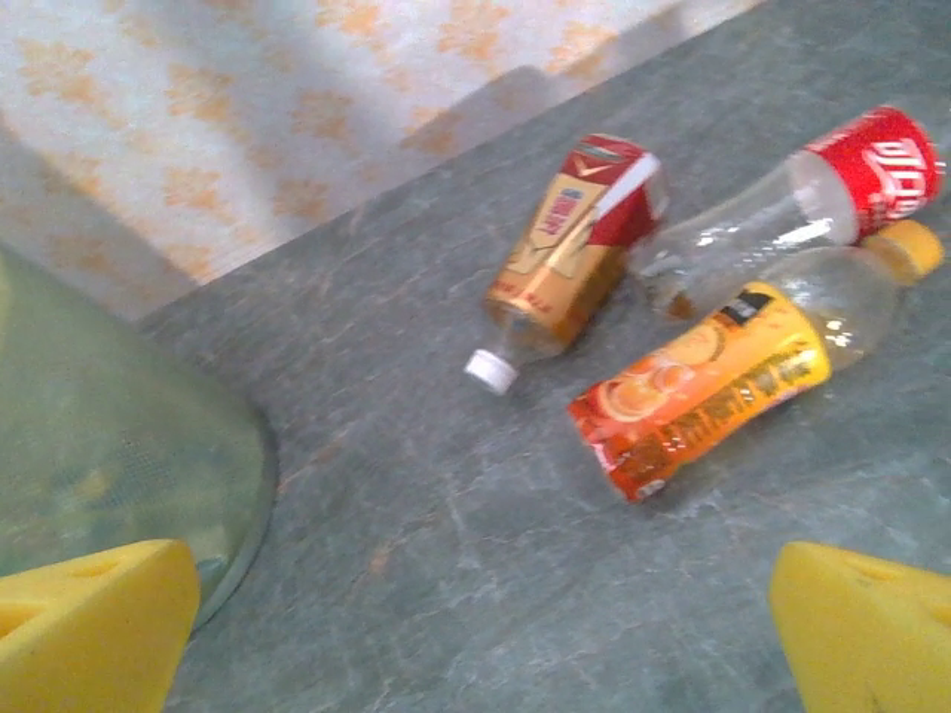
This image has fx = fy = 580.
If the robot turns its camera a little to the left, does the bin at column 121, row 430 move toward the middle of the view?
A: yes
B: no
A
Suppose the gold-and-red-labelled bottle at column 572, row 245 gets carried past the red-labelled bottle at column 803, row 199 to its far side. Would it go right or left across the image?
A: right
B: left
A
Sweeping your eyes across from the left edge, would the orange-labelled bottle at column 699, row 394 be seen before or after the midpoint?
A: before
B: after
B
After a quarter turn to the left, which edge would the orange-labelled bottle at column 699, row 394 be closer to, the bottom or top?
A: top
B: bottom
A
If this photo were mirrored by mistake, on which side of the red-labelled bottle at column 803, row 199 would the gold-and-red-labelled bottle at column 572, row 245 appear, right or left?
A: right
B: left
A
